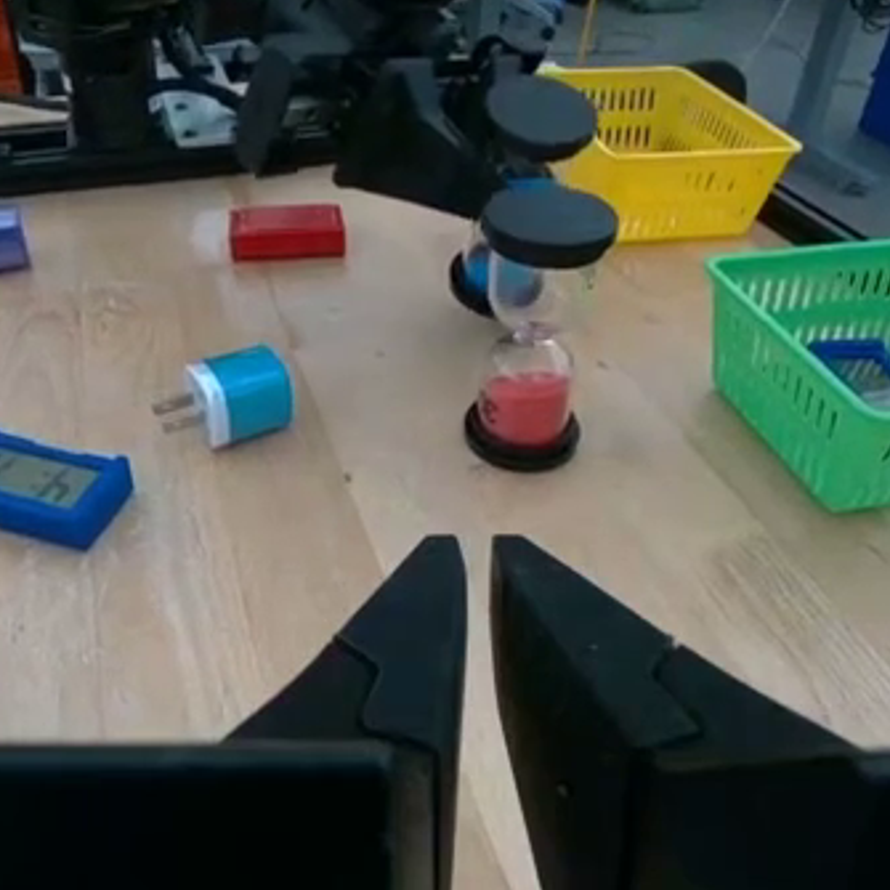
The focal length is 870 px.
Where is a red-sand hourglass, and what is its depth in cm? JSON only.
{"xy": [548, 221], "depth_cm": 28.9}
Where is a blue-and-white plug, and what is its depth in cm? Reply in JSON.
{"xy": [235, 402], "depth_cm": 33.0}
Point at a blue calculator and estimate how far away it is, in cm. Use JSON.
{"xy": [27, 487], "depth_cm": 30.4}
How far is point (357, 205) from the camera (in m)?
0.52
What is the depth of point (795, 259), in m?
0.37
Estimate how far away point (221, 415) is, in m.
0.33
